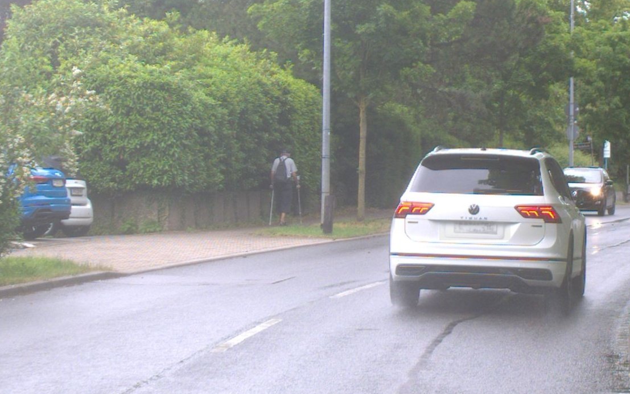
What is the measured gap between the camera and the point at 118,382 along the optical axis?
12720mm

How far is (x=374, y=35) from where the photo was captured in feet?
138

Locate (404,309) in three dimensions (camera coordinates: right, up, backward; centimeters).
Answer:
(85, -107, -1866)

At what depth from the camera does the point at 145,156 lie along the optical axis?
37.4 meters

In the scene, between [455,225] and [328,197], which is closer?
[455,225]

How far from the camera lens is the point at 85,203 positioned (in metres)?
33.1

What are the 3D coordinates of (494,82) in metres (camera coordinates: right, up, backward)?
(5.42, 3.41, -58.77)

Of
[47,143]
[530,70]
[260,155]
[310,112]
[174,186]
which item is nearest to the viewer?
[47,143]

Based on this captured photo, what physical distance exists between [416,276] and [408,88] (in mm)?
29524

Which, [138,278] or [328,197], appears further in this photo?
[328,197]

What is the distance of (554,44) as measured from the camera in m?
51.3

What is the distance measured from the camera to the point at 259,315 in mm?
18599

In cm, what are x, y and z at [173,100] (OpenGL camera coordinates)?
(-270, 182, -3708)

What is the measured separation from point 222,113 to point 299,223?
279cm

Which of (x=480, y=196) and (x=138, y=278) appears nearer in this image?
(x=480, y=196)

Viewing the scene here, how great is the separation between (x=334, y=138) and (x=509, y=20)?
5.77m

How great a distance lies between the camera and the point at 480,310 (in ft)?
65.3

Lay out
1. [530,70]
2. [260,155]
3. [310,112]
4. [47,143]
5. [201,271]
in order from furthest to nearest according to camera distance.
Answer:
[530,70]
[310,112]
[260,155]
[201,271]
[47,143]

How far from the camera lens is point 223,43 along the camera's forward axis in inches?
1725

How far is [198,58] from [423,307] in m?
22.4

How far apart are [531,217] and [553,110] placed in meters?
50.8

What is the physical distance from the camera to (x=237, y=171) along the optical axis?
40.5 metres

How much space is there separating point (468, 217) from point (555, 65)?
42655 millimetres
